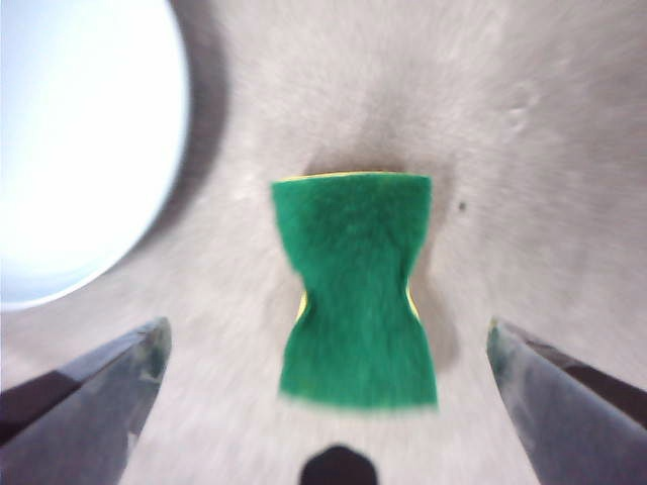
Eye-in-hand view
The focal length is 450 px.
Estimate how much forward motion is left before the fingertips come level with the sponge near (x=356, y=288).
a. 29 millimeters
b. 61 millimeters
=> b
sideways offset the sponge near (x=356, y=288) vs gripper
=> Right: 11 millimeters
